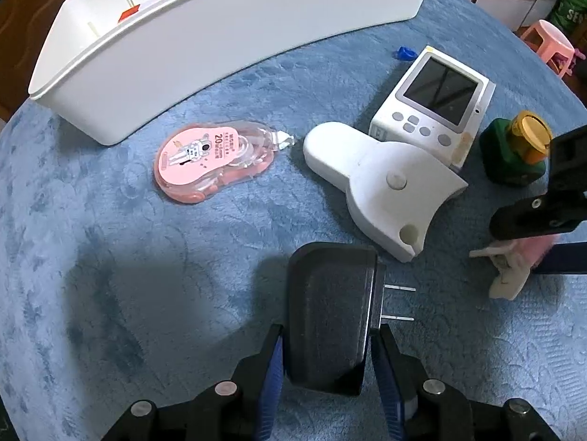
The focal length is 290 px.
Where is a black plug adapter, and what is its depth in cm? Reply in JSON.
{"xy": [335, 282], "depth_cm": 10.2}
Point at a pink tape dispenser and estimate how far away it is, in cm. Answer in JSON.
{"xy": [202, 159], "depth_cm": 13.5}
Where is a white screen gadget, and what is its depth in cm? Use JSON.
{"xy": [435, 110], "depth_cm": 13.9}
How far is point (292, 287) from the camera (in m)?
0.105
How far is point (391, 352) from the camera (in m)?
0.093
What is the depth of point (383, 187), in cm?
13.0
